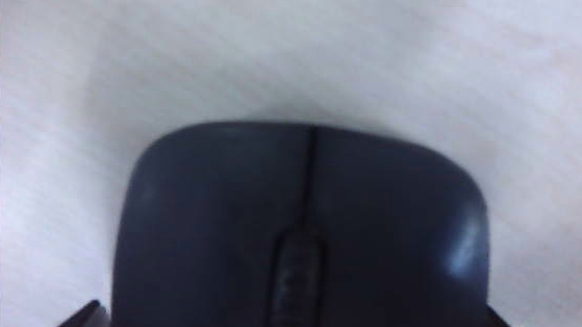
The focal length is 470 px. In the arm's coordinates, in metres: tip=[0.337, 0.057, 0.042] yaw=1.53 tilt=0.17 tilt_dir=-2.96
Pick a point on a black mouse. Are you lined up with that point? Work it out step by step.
Black mouse: at (297, 260)
Where the gripper would land: (288, 306)
Offset right in the picture ≈ 0.002 m
Offset up in the picture ≈ 0.016 m
Picture right, in the arm's axes = (cos(yaw), sin(yaw)) = (cos(1.53), sin(1.53)) = (0.041, 0.999)
Picture up, in the arm's axes = (-sin(yaw), cos(yaw)) = (-0.999, 0.041)
Move = offset right × picture right + offset up × picture up = 0.002 × (0.041, 0.999) + 0.016 × (-0.999, 0.041) = (-0.016, 0.003) m
Target = tip + move = (0.337, 0.057) + (-0.016, 0.003) = (0.321, 0.060) m
Length of the move = √((-0.016)² + 0.003²) = 0.016 m
Lined up (within 0.02 m)? 0.016 < 0.02, so yes
